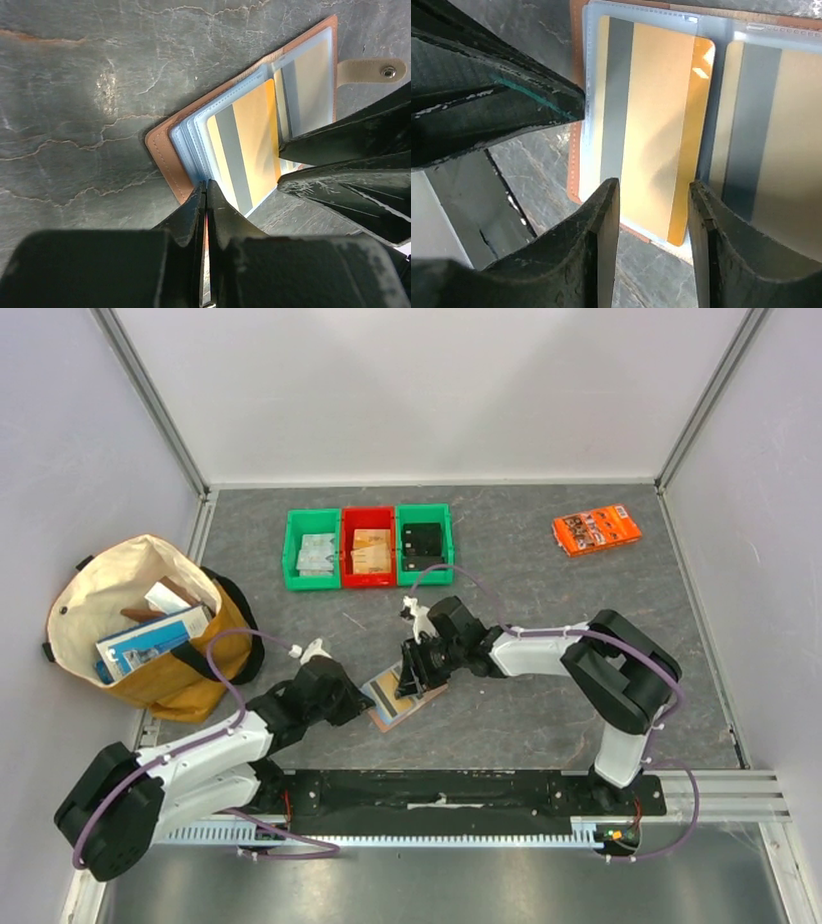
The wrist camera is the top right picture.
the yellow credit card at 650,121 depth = 15.7 centimetres
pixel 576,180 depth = 21.9 centimetres
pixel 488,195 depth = 30.4 centimetres
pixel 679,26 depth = 13.7 centimetres
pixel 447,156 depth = 17.2 centimetres
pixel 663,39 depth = 14.3 centimetres
